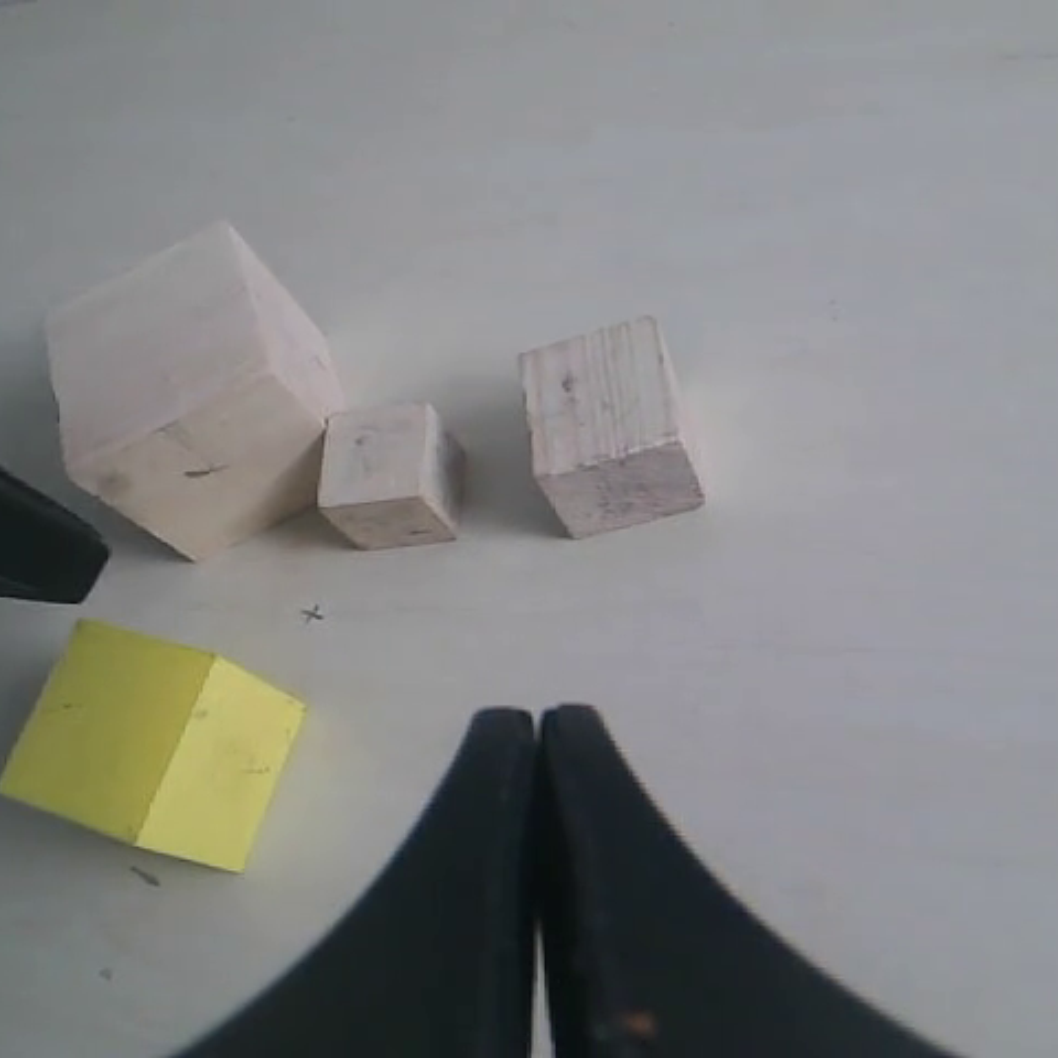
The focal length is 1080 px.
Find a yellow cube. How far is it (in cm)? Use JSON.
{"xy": [153, 743], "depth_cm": 33.5}
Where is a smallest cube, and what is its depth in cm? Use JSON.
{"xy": [391, 472], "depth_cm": 37.9}
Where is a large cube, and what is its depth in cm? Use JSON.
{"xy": [197, 386], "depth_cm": 37.2}
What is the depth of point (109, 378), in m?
0.39
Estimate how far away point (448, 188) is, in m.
0.49
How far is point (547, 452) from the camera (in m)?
0.35
